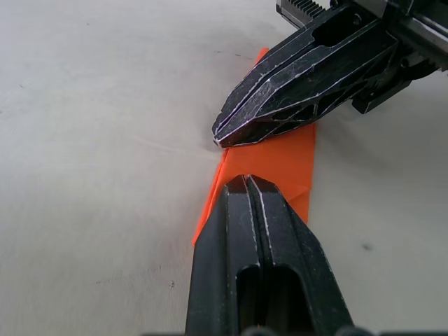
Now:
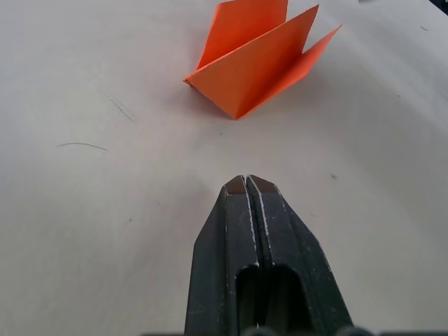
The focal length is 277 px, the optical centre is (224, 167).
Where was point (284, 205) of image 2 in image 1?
on the gripper
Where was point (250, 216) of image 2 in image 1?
on the gripper
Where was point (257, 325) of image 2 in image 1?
on the gripper
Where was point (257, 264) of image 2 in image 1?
on the gripper
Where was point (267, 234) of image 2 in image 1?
on the gripper
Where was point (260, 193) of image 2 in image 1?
on the gripper
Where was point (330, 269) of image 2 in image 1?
on the gripper
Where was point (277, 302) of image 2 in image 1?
on the gripper
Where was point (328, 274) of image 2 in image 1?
on the gripper
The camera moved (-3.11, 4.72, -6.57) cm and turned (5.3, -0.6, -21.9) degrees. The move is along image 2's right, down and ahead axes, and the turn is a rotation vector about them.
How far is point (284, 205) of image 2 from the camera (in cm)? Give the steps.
In image 1: it moves with the camera, so can't triangulate
Depth ≈ 7.3 cm
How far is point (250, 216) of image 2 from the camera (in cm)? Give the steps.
In image 1: it moves with the camera, so can't triangulate
Depth ≈ 6.9 cm
